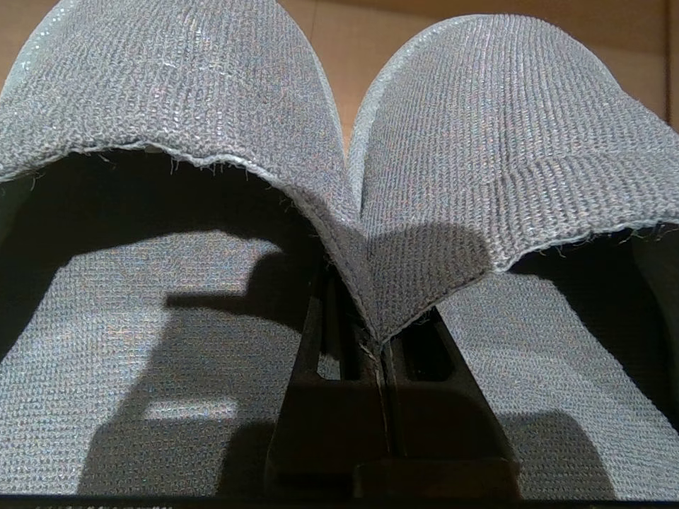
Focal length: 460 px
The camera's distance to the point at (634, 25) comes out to 69 cm.
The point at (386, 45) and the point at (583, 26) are 30 cm apart.
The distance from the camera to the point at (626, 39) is 68 cm.
